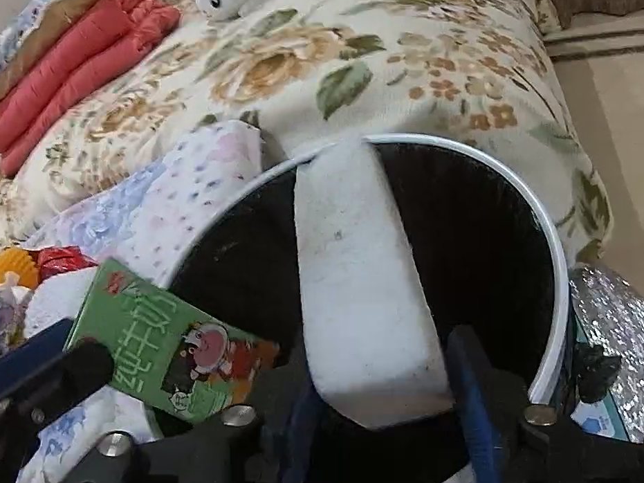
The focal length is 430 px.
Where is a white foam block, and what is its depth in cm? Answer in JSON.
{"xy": [370, 335], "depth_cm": 9.4}
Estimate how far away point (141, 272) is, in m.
0.299
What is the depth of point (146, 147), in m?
0.518
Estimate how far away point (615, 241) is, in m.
0.696
